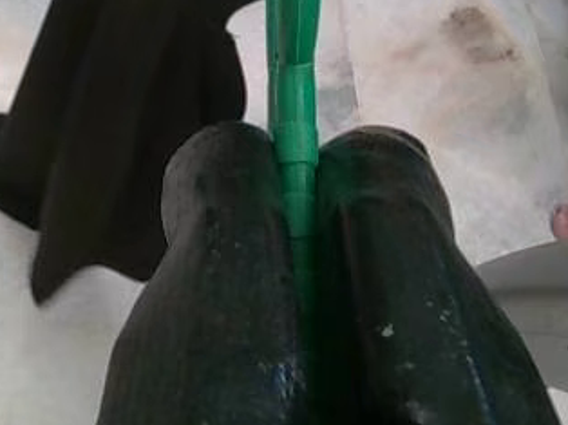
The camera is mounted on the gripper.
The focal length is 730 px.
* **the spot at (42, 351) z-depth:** 738 mm.
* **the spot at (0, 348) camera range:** 723 mm.
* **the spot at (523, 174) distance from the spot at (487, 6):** 263 mm.
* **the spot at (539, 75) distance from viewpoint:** 1071 mm.
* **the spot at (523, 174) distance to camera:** 1007 mm.
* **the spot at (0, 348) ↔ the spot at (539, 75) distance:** 817 mm.
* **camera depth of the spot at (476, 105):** 1011 mm.
